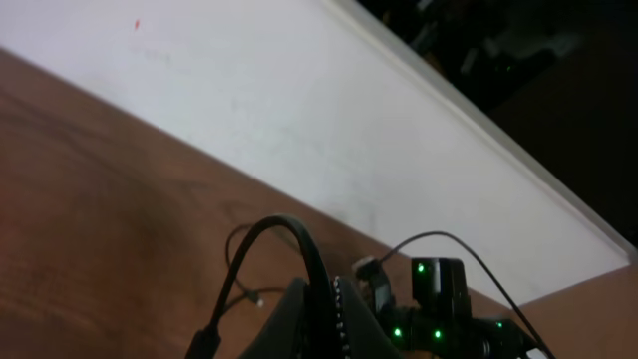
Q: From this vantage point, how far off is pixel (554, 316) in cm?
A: 96.6 cm, roughly.
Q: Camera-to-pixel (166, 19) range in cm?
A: 47.3 cm or so.
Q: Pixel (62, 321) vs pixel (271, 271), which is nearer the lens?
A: Pixel (62, 321) sits closer.
